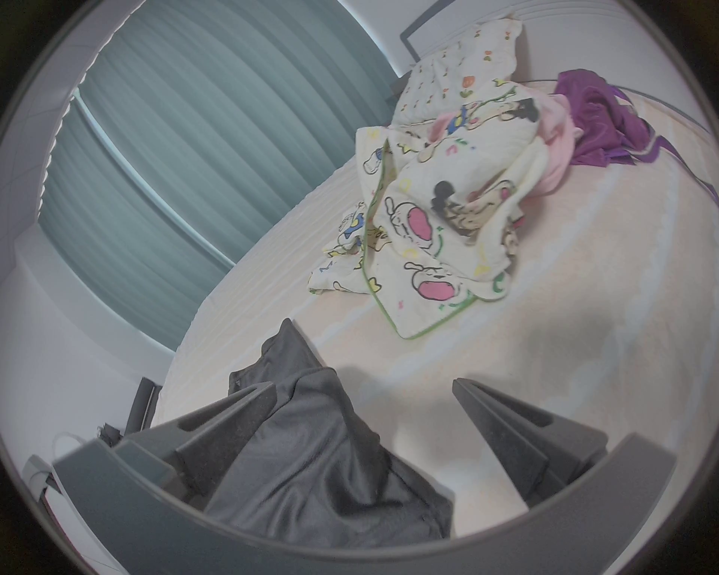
Prompt: What's the camera depth reading for the spot at pixel (527,387)?
Response: Maybe 78 millimetres.

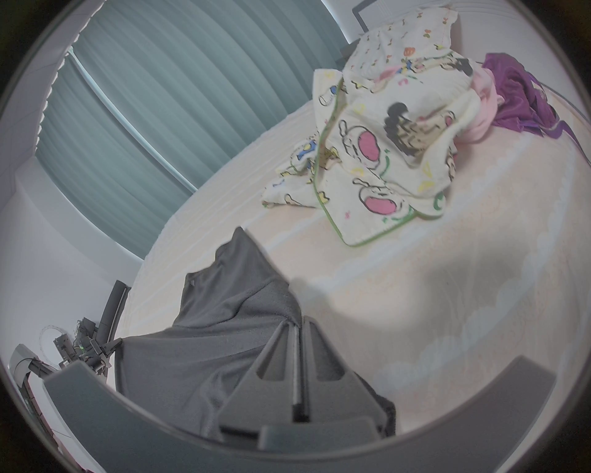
Prompt: What's the camera depth reading for the spot at pixel (227,226)?
Response: Maybe 291 millimetres.

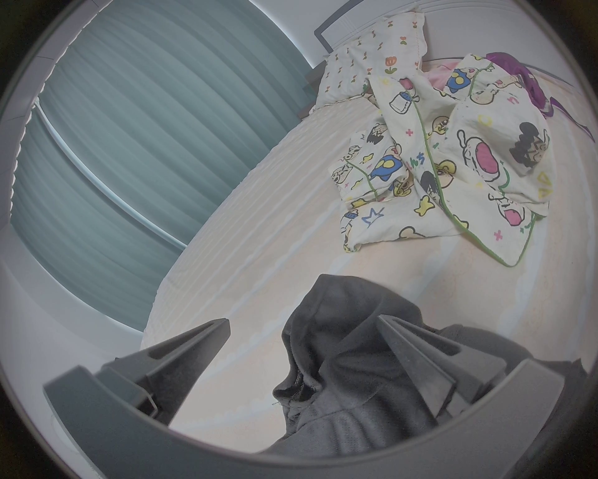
Prompt: What's the camera depth reading for the spot at pixel (192,276)?
Response: Maybe 499 millimetres.

